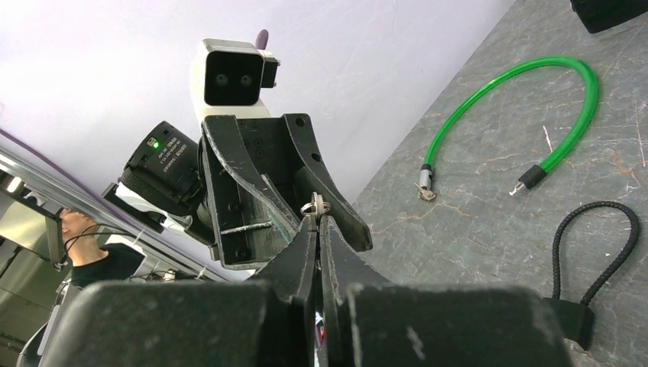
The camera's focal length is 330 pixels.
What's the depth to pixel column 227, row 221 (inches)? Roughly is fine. Roughly 8 in from the viewpoint.
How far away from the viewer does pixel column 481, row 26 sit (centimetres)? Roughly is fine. Maybe 79 cm.
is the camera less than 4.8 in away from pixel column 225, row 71 no
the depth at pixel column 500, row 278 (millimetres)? Around 348 mm.
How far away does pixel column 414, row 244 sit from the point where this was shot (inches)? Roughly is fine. About 20 in from the camera.
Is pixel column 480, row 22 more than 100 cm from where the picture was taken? no
